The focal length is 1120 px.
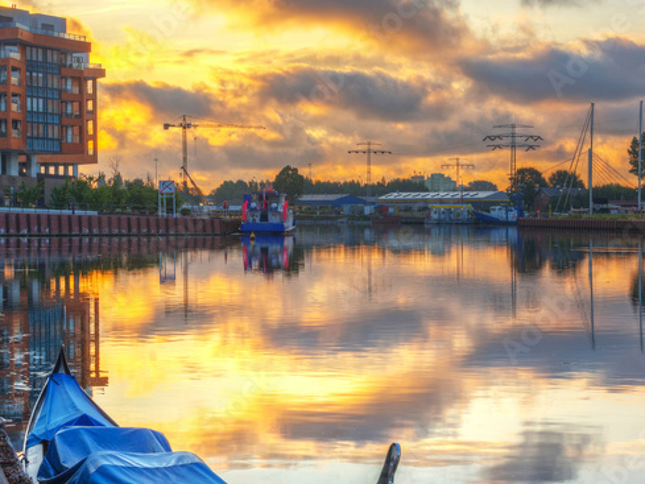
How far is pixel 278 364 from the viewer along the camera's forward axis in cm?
2601

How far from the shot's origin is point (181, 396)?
21.4 meters

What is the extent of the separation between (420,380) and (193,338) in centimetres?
892

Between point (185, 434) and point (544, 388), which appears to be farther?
point (544, 388)

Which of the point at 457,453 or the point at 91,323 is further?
the point at 91,323

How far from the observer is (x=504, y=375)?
81.5ft

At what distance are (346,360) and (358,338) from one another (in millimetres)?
4449

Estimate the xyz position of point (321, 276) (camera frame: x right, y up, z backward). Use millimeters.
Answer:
(-83, -1793, -58366)

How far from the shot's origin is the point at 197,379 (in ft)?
77.6

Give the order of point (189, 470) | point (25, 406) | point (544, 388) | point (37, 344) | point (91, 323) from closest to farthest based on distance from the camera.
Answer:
point (189, 470) → point (25, 406) → point (544, 388) → point (37, 344) → point (91, 323)

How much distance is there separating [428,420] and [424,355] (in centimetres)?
913

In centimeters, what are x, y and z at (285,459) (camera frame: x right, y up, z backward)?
(-53, -311, -1592)

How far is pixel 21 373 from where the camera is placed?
75.0 ft

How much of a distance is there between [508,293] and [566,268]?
59.7 feet

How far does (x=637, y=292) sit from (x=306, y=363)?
978 inches

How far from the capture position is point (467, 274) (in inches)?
2417

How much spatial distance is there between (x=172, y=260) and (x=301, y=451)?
58.0 m

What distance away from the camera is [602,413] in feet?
65.9

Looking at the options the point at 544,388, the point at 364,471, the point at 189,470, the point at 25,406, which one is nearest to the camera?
the point at 189,470

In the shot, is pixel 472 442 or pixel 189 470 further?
pixel 472 442

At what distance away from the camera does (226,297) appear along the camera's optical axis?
4460cm

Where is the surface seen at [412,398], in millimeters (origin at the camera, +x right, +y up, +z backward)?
(1712, -3011, -21521)

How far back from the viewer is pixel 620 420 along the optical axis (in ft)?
63.9
